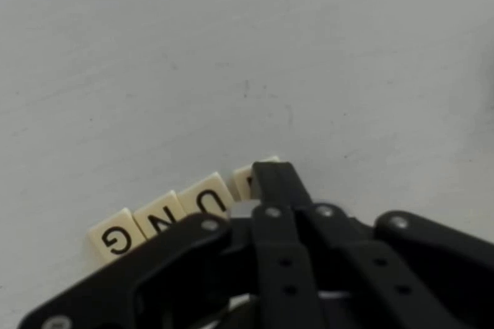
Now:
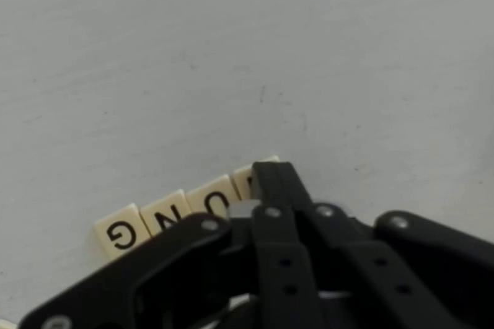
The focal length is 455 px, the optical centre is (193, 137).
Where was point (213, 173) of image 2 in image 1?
[204, 172]
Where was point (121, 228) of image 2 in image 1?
[116, 233]
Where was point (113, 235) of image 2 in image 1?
[108, 240]
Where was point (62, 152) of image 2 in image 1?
[51, 162]
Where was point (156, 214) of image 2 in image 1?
[149, 216]
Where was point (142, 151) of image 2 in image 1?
[131, 155]
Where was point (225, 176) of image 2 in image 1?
[216, 174]
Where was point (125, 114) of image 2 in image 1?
[110, 119]
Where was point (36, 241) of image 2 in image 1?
[33, 253]
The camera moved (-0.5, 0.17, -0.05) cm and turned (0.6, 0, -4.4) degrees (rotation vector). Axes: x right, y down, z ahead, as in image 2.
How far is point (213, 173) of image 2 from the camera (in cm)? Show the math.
Match in image 1: (204, 172)
Lens distortion: small
With the camera's turn undone = (204, 172) rotated by (-0.6, 0, 4.4) degrees = (201, 178)
Shift in x = 201 - 213 = -12 px
Pixels from centre = 201 - 193 = 8 px
Depth = (focal length * move right - pixels from centre * move ahead) / shift = (455 * (-0.5) - 8 * (-0.05)) / (-12) = (-227.5 - (-0.4)) / (-12) = -227.1 / (-12) = 18.9 cm
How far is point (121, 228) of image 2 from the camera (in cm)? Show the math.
Match in image 1: (116, 233)
Lens distortion: small
With the camera's turn undone = (116, 233) rotated by (-0.6, 0, 4.4) degrees = (108, 232)
Shift in x = 108 - 121 = -13 px
Pixels from centre = 108 - 193 = -85 px
Depth = (focal length * move right - pixels from centre * move ahead) / shift = (455 * (-0.5) - (-85) * (-0.05)) / (-13) = (-227.5 - 4.25) / (-13) = -231.75 / (-13) = 17.8 cm
